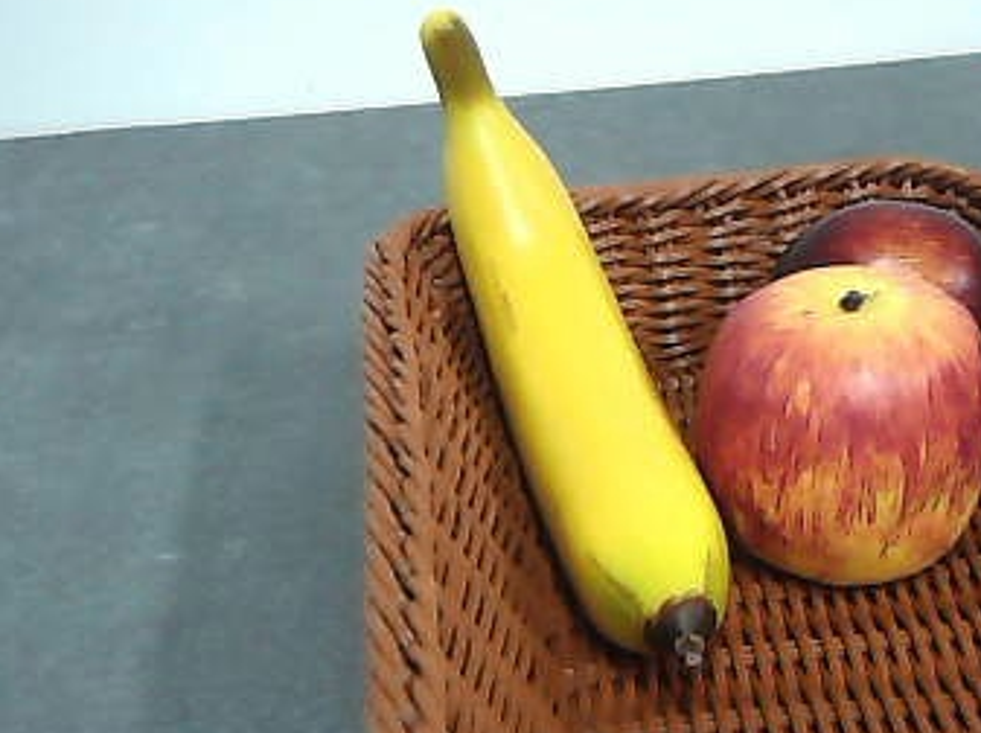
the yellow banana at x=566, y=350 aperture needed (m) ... 0.039
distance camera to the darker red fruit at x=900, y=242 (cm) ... 35.1
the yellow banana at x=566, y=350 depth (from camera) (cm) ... 33.4
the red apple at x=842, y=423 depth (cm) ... 29.1
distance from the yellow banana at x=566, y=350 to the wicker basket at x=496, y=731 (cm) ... 11.7
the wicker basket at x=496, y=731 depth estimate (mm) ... 250
